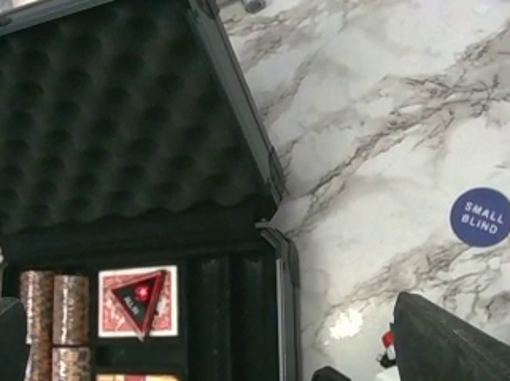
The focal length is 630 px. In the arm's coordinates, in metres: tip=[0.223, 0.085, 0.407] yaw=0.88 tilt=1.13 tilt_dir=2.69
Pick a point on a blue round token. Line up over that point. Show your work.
Blue round token: at (480, 211)
Where the gripper would land: (459, 340)
Offset right in the image: about 0.026 m
Offset up in the image: about 0.099 m
Image right, in the arm's axes = (cos(yaw), sin(yaw)) = (cos(0.88), sin(0.88)) = (0.637, 0.771)
Image up, in the arm's axes = (-sin(yaw), cos(yaw)) = (-0.771, 0.637)
Move = offset right * image right + offset up * image up = 0.026 * (0.637, 0.771) + 0.099 * (-0.771, 0.637) = (-0.060, 0.083) m
Target = tip + move = (0.223, 0.085) + (-0.060, 0.083) = (0.163, 0.168) m
Length of the move = sqrt((-0.060)^2 + 0.083^2) = 0.102 m
Already lined up (within 0.02 m)? 0.102 >= 0.02, so no
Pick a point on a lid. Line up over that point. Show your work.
Lid: at (86, 107)
Where the gripper would land: (459, 340)
Offset right in the image: about -0.250 m
Offset up in the image: about 0.191 m
Image right, in the arm's axes = (cos(yaw), sin(yaw)) = (cos(0.88), sin(0.88)) = (0.637, 0.771)
Image up, in the arm's axes = (-sin(yaw), cos(yaw)) = (-0.771, 0.637)
Move = offset right * image right + offset up * image up = -0.250 * (0.637, 0.771) + 0.191 * (-0.771, 0.637) = (-0.307, -0.071) m
Target = tip + move = (0.223, 0.085) + (-0.307, -0.071) = (-0.084, 0.014) m
Length of the move = sqrt((-0.307)^2 + (-0.071)^2) = 0.315 m
Already lined up (within 0.02 m)? 0.315 >= 0.02, so no
